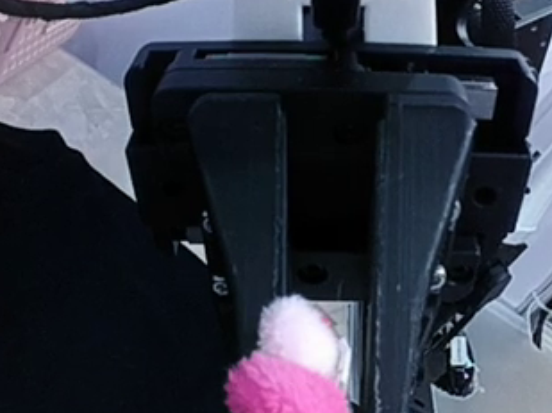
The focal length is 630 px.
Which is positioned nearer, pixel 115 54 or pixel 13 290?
pixel 13 290

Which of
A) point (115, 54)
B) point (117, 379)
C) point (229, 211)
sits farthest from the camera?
point (115, 54)

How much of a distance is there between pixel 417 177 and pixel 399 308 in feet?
0.093

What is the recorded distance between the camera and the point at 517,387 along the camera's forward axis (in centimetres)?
62.2

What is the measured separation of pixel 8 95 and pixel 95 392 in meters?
0.284

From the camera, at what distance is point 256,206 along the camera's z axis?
0.130 metres

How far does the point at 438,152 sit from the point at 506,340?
0.643 m

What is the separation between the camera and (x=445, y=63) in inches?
6.37

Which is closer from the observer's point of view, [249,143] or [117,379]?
[249,143]

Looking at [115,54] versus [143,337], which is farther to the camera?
[115,54]

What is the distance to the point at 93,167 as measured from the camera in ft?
1.624

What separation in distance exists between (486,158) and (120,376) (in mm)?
267

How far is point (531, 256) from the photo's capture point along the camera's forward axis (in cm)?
76.2

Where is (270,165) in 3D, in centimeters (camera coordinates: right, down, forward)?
(-0.1, -0.9, 13.3)

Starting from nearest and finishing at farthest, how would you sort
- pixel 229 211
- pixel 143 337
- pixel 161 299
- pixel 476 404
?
pixel 229 211 → pixel 143 337 → pixel 161 299 → pixel 476 404

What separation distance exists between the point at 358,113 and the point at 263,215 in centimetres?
3.4

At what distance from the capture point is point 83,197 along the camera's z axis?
448mm

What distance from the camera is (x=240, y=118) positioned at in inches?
5.49

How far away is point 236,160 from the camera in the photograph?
13.5cm

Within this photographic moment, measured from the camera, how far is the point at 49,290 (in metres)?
0.366

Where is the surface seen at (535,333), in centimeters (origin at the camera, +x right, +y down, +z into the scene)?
(33.2, 16.4, 75.6)

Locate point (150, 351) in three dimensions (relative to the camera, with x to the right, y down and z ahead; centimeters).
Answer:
(-7.8, 8.9, 38.1)

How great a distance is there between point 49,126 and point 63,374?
0.245m
